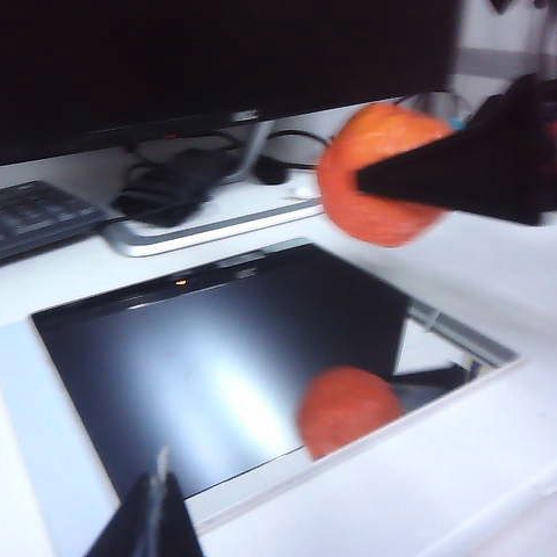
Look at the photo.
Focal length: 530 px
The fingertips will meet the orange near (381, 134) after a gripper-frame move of 9.1 cm right, 1.6 cm up and 20.0 cm forward.
